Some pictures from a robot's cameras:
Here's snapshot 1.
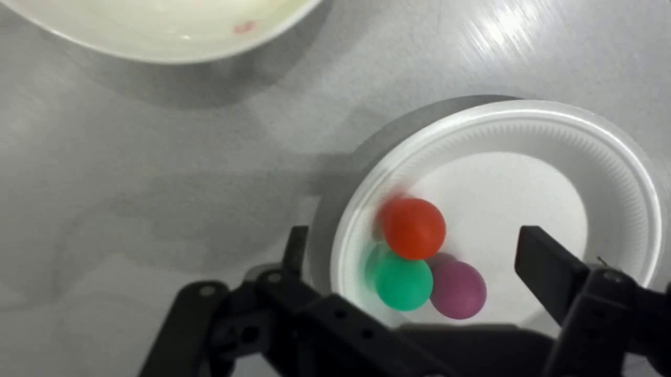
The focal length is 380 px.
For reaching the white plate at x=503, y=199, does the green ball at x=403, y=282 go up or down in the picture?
up
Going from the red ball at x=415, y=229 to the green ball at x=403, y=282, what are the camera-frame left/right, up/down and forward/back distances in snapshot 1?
0.4cm to the left / 3.6cm down / 1.9cm forward
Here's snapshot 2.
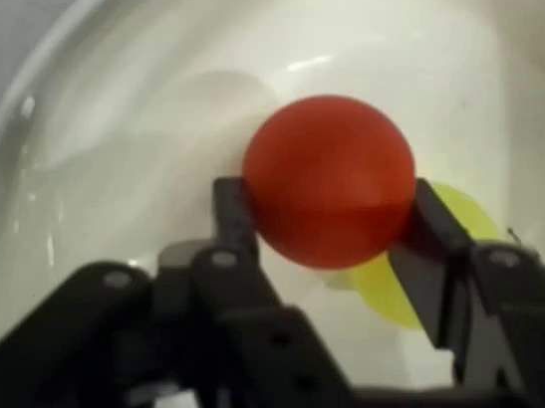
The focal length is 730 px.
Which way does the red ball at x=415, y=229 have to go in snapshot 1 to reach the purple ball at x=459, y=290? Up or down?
down
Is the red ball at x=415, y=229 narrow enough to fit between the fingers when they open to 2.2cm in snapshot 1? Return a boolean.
false
